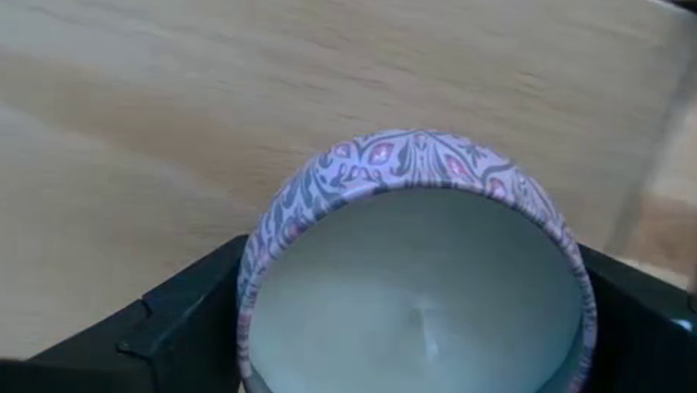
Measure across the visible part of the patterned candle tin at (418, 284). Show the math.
Actual span ≈ 5.8 cm
Edge pixels: (238, 284), (590, 284)
Span in the image = 590 − 238 = 352 px
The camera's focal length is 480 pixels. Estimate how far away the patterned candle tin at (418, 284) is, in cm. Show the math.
Distance from the camera = focal length × actual span ÷ span in the image = 480 × 5.8 ÷ 352 = 7.9 cm
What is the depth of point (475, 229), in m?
0.077
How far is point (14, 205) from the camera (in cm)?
25.1
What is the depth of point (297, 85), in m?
0.250
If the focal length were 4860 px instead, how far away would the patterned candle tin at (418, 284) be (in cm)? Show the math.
Distance from the camera = focal length × actual span ÷ span in the image = 4860 × 5.8 ÷ 352 = 80.1 cm
